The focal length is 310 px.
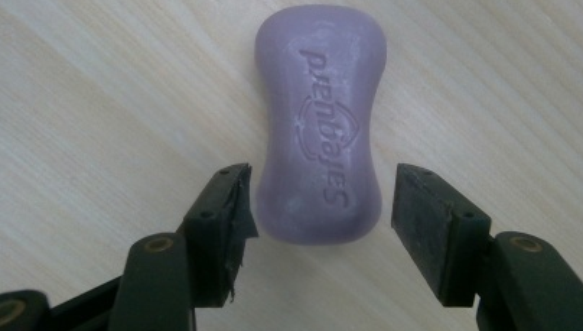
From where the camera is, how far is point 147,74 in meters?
0.140

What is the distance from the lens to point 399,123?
148 mm

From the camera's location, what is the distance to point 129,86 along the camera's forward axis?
0.141 metres

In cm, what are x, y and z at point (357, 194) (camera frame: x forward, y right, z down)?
(11.6, 2.4, 1.1)

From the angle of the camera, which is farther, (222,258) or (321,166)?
(321,166)

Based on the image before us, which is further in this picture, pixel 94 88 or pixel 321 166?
pixel 94 88

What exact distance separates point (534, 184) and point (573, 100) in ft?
0.145

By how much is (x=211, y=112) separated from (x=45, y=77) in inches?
2.92

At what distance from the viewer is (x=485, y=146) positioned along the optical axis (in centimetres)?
15.1

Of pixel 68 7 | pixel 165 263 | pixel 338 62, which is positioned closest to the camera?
pixel 165 263

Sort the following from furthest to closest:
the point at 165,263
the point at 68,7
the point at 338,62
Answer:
1. the point at 68,7
2. the point at 338,62
3. the point at 165,263

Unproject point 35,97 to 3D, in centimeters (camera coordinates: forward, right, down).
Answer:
(14.0, -11.4, -3.0)

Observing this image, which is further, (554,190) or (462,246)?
(554,190)

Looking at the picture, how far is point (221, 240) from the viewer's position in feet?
0.232

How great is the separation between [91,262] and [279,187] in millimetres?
103

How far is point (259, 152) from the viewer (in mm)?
146

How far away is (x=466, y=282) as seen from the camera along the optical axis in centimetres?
7.3

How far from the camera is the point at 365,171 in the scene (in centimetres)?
11.8

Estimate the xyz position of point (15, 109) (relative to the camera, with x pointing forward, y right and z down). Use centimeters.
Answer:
(14.0, -12.3, -2.5)

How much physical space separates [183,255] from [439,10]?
150mm

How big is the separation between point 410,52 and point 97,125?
0.483 feet

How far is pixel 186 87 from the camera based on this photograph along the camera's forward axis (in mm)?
142

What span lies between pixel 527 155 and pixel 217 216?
15.7cm
